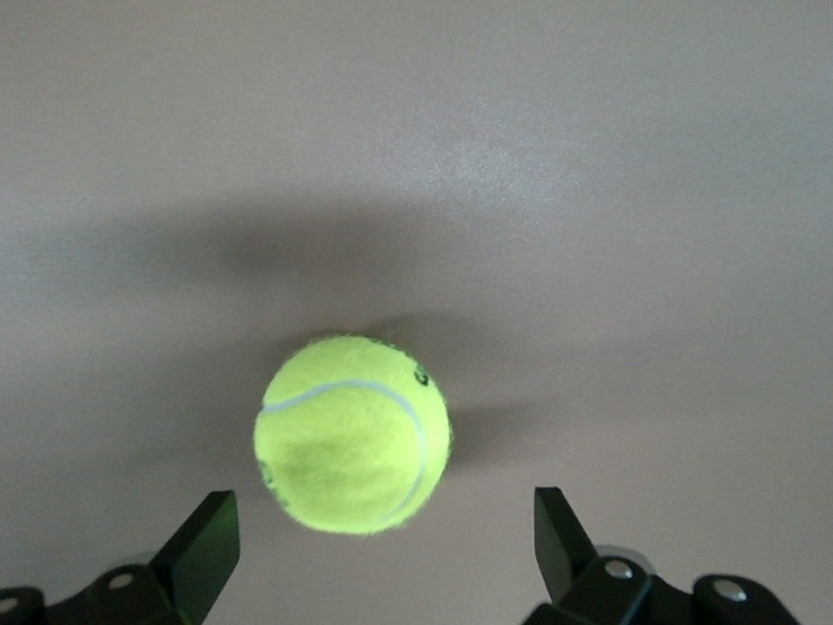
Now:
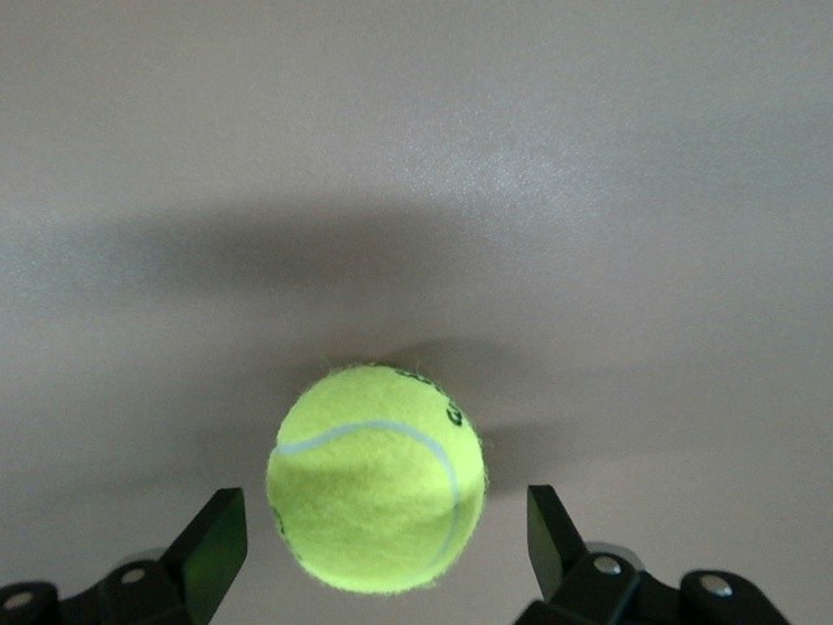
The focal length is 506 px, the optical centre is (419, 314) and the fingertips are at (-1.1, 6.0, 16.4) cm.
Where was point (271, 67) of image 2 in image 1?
[253, 65]
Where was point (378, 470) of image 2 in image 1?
[353, 422]
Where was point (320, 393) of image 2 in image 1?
[302, 359]
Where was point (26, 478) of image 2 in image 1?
[28, 449]
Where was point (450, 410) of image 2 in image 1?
[418, 373]
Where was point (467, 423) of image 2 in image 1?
[433, 384]
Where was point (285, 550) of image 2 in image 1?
[272, 498]
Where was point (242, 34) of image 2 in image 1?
[226, 35]
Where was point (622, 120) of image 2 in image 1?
[571, 114]
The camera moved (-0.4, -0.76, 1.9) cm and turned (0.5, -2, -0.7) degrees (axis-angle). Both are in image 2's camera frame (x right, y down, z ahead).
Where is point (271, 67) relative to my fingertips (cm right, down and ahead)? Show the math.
In image 1: (253, 65)
Lens distortion: small
Corrected for the turn = (253, 65) rotated by (-0.5, 2, 0.7) degrees = (276, 71)
Parallax in x = 276 - 271 = 5 px, too small to triangulate
Depth ≈ 16.7 cm
Right of the camera ≈ -5.0 cm
Down from the camera ≈ -8.3 cm
Offset = (right, down, depth) - fingertips = (-5.0, -8.3, 16.7) - (-1.1, 6.0, 16.4) = (-3.9, -14.3, 0.3) cm
Between the fingers? no
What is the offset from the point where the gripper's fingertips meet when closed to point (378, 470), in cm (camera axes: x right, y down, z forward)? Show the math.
In image 1: (353, 422)
Lens distortion: small
Corrected for the turn = (353, 422) rotated by (-0.5, 2, 0.7) degrees = (369, 425)
Parallax in y = 425 - 470 = -45 px
Pixels from centre = 425 - 314 = 111 px
Depth = (focal length * move down - pixels from centre * move ahead) / parallax = (506 * (-0.76) - 111 * 1.9) / (-45) = (-384.56 - 210.9) / (-45) = -595.46 / (-45) = 13.2 cm
Right of the camera = (x - centre x) * depth / focal length = (378 - 419) * 13.2 / 506 = -1.1 cm
Down from the camera = (y - centre y) * depth / focal length = (470 - 314) * 13.2 / 506 = 4.1 cm
Offset = (right, down, depth) - fingertips = (-1.1, 4.1, 13.2) - (-1.1, 6.0, 16.4) = (0.0, -1.9, -3.2) cm
Between the fingers? no
